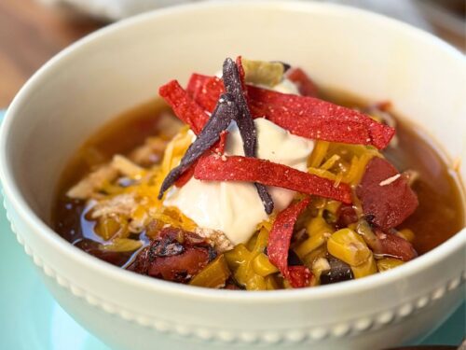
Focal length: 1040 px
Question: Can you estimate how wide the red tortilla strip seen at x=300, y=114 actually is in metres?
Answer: 0.010

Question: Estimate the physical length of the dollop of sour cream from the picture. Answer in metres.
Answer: 0.043

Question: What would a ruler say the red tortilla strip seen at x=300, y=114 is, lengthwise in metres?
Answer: 0.057

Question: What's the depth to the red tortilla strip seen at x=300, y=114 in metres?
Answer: 0.285

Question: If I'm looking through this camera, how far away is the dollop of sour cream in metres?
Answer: 0.271

